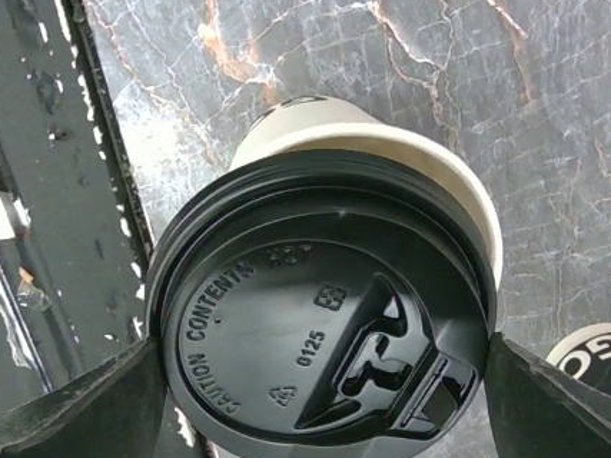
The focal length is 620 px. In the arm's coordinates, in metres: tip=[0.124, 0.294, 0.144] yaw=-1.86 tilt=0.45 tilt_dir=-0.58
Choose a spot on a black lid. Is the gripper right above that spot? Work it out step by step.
Black lid: pixel (322, 279)
Going straight down, the gripper lands at: (323, 352)
Offset right in the image ≈ -0.001 m
Offset up in the image ≈ 0.021 m
Image right, in the arm's axes = (cos(yaw), sin(yaw)) = (cos(-1.86), sin(-1.86)) = (-0.285, -0.958)
Image up, in the arm's axes = (-sin(yaw), cos(yaw)) = (0.958, -0.285)
Move = offset right · image right + offset up · image up = -0.001 · (-0.285, -0.958) + 0.021 · (0.958, -0.285) = (0.020, -0.005) m
Target = tip + move = (0.124, 0.294) + (0.020, -0.005) = (0.144, 0.289) m
Length of the move = √(0.020² + (-0.005)²) = 0.021 m
Lined up (within 0.02 m)? 0.021 ≥ 0.02, so no
